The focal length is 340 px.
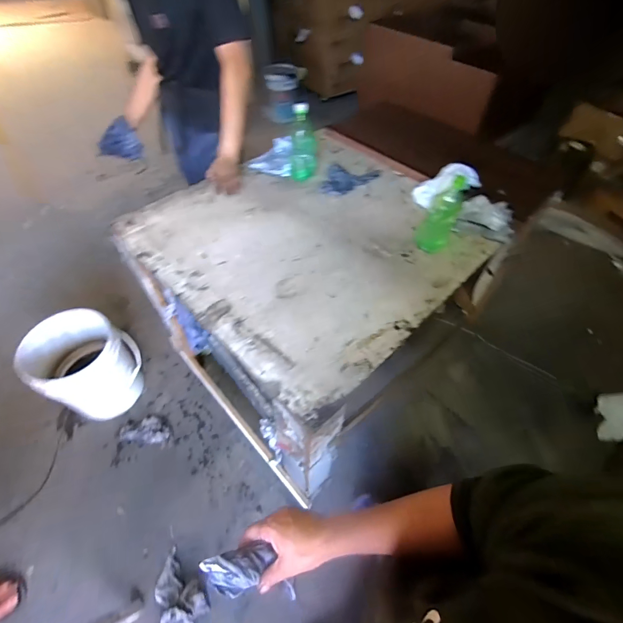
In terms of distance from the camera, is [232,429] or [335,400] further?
[232,429]

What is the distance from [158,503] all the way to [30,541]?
1.320ft

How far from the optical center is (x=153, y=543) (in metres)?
1.198

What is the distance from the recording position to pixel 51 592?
1081mm

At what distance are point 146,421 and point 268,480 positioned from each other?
0.566 metres

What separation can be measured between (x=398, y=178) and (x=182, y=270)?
745 millimetres

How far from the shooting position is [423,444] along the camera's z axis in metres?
1.452

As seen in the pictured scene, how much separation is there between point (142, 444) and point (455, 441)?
4.238 ft

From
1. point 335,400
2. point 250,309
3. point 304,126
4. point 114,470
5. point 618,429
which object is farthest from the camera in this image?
point 618,429

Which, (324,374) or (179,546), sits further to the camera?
(179,546)

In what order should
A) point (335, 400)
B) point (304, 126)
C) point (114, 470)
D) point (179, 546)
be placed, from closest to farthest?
point (335, 400) → point (304, 126) → point (179, 546) → point (114, 470)

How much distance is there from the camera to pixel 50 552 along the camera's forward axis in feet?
3.785

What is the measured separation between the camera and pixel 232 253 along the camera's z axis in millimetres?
902

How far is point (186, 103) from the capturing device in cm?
122.9

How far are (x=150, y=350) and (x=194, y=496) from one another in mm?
727

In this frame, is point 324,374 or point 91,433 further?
point 91,433

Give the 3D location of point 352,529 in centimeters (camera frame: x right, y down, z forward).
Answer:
(5.1, 26.6, 41.5)

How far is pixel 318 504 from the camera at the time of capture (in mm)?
1183

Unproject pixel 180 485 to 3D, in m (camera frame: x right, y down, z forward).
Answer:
(-0.496, 0.663, 1.307)

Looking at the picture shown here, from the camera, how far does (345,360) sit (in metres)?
0.698

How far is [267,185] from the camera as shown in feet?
3.522

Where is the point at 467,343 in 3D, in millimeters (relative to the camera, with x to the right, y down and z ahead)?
(818, 166, 1777)

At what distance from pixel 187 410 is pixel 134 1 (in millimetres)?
1458
